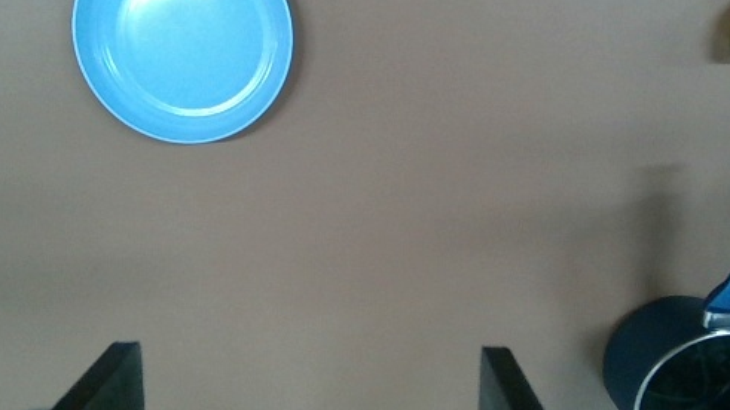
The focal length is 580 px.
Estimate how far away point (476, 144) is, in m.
0.57
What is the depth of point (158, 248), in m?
0.59
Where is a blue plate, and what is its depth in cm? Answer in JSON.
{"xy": [183, 40], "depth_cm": 54.2}
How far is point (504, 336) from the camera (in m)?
0.62
